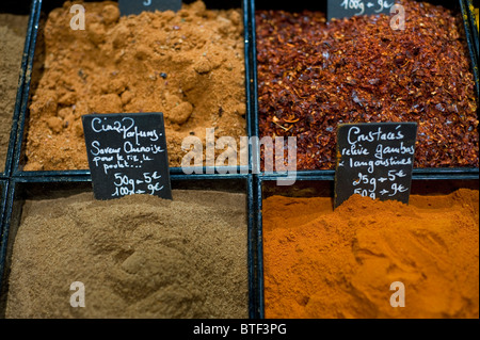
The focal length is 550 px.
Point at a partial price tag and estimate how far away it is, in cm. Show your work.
Position in the image: (127, 155)
Opposite edges: (96, 114), (166, 198)
Size in the image = √((166 − 96)² + (198 − 114)²) = 109 px
Actual size ≈ 10.2 cm
Distance = focal length × actual size ÷ size in the image = 550 × 10.2 ÷ 109 = 51.5 cm
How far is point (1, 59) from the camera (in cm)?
59.2
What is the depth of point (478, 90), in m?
0.54
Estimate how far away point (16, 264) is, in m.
0.49
